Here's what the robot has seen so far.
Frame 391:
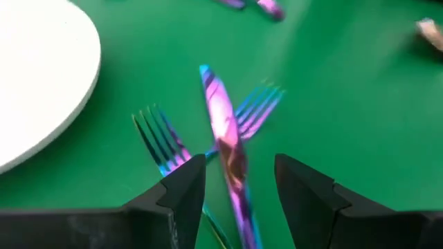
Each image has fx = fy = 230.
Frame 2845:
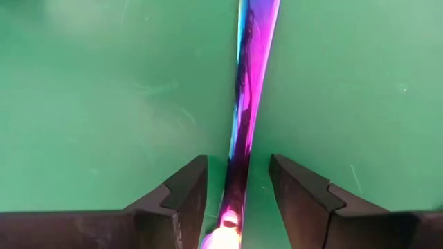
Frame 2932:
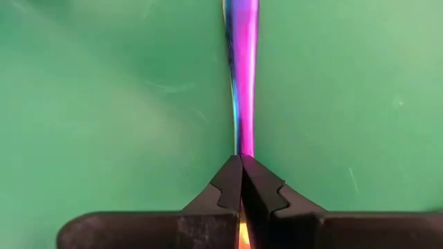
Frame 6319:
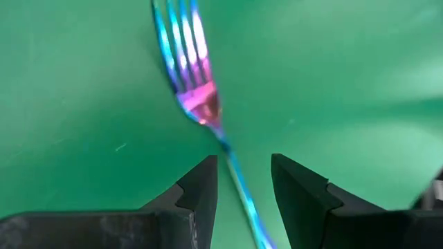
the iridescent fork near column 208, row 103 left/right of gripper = left
